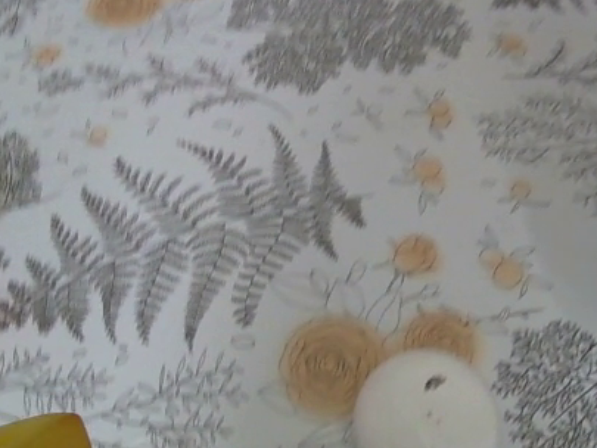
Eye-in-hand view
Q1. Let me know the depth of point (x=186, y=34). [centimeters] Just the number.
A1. 31.7

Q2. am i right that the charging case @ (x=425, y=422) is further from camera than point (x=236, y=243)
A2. nope

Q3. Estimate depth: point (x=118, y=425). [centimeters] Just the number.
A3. 21.6

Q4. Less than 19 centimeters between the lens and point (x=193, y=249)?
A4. nope

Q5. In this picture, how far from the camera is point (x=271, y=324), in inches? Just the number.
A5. 9.0

